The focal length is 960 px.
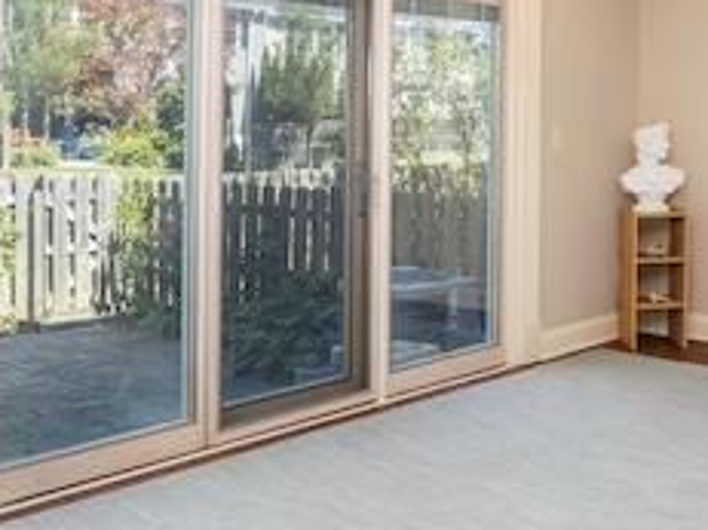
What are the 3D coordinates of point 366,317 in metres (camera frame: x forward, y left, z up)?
(4.56, -0.07, -0.23)

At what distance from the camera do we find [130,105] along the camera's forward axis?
3.65 m

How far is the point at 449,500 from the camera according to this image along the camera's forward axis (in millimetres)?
3355

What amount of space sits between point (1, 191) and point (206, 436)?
1.26m

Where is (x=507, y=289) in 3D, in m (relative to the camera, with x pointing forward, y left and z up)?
(5.17, -0.83, -0.12)

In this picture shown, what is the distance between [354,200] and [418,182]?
1.49 feet

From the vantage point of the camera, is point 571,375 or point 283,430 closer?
point 283,430

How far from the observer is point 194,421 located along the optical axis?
3.95m

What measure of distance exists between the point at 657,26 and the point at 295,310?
10.0 feet

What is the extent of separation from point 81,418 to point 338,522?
1097 mm

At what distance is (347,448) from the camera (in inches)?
155

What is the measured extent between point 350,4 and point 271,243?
1165 millimetres

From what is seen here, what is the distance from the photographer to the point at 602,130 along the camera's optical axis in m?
5.60

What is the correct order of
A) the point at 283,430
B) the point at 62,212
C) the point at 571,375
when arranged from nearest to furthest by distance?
the point at 62,212 → the point at 283,430 → the point at 571,375

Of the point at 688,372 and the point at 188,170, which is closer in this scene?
the point at 188,170

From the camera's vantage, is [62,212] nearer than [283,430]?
Yes

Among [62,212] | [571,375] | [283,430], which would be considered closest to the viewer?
[62,212]

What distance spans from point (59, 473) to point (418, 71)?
241 centimetres

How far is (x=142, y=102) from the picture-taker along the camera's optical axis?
3680 mm

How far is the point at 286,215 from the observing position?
4.24 meters

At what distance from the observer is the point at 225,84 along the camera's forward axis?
391 centimetres

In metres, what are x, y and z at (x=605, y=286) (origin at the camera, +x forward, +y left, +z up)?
(5.73, -1.52, -0.12)

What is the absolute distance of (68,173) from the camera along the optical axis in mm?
3547
